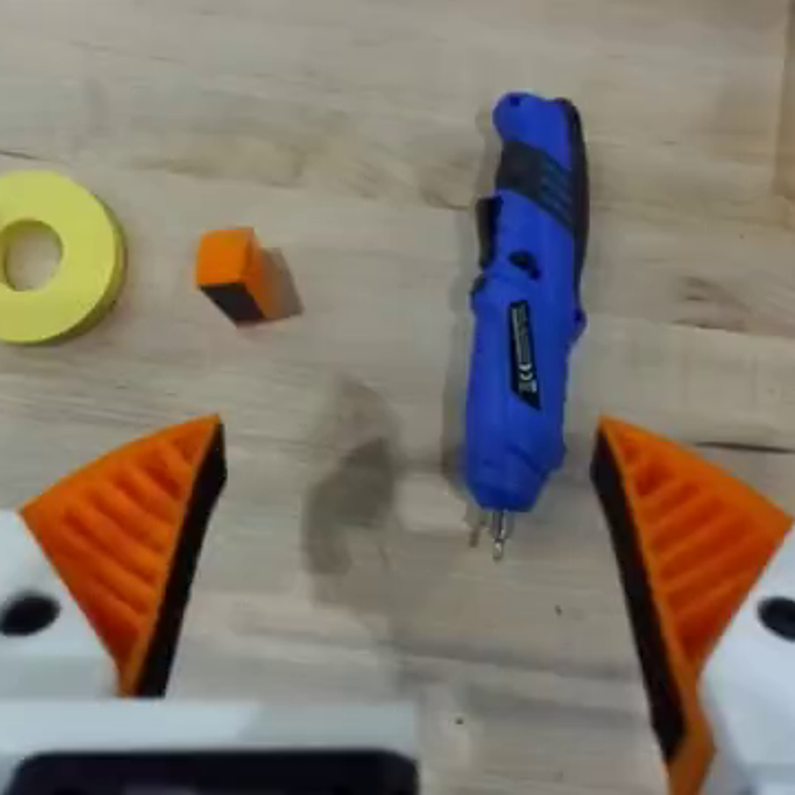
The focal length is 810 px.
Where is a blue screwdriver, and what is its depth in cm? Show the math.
Location: (533, 217)
Edge pixels: (518, 512), (537, 97)
Apparent span = √((537 − 518)² + (512 − 97)²) = 415 px
Actual span ≈ 20.3 cm
Depth = focal length × actual span / apparent span = 810 × 20.3 / 415 = 39.6 cm
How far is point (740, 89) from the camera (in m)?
0.439
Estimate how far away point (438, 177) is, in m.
0.431
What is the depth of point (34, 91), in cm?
43.5
